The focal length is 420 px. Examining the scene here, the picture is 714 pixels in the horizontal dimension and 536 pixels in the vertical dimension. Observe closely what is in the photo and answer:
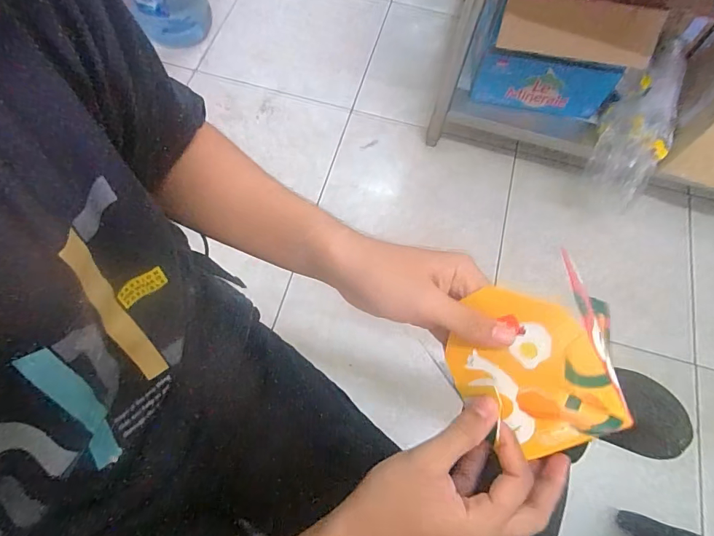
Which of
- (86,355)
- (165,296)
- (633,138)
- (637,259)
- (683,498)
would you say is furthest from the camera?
(637,259)

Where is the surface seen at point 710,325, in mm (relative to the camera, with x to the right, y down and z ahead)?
(1146, 185, 1346)

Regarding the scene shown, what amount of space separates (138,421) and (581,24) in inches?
50.98

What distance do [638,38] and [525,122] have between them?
0.371 meters

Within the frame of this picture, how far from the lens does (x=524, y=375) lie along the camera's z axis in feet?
0.910

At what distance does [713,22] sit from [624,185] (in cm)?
65.9

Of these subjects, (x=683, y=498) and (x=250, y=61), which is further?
(x=250, y=61)

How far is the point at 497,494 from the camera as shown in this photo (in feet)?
0.871

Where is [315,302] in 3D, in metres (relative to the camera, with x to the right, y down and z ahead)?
(-0.127, 0.105, 1.261)

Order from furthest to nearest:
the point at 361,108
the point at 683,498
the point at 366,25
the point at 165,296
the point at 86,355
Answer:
the point at 366,25 > the point at 361,108 > the point at 683,498 > the point at 165,296 > the point at 86,355

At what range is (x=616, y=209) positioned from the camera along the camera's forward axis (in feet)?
4.162

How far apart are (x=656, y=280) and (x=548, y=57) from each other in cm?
78.5

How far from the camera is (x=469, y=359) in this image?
0.987 feet

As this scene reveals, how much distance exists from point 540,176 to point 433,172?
363 mm

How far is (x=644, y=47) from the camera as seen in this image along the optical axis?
3.438 ft

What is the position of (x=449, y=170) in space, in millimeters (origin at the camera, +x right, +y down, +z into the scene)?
(338, -356, 1510)

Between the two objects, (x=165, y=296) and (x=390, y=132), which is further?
(x=390, y=132)

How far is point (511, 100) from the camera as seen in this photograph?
4.443ft

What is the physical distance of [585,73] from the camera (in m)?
1.229

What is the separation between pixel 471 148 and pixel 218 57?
1070 millimetres

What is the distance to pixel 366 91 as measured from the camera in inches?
62.03

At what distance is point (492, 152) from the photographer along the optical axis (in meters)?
1.494

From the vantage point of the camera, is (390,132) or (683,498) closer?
(683,498)
